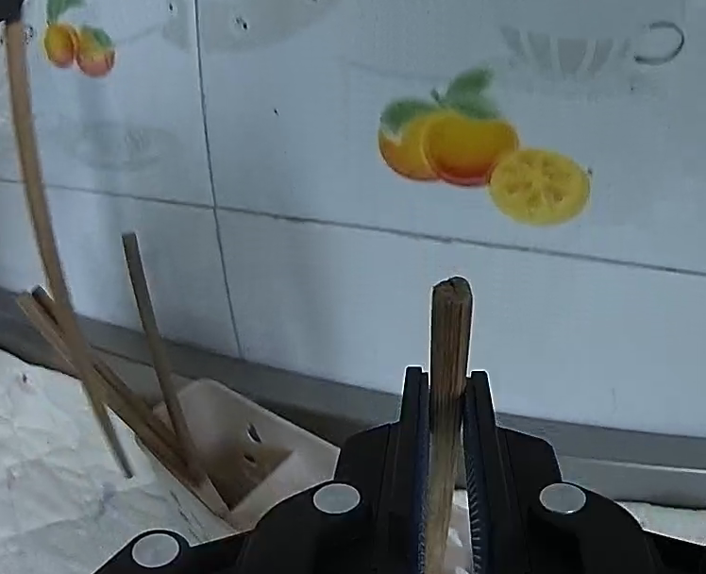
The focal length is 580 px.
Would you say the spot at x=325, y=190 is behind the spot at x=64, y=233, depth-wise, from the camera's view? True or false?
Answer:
false
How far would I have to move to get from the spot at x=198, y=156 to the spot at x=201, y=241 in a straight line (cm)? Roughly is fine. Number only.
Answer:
5
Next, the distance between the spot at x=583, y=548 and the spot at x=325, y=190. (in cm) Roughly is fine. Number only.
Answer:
24
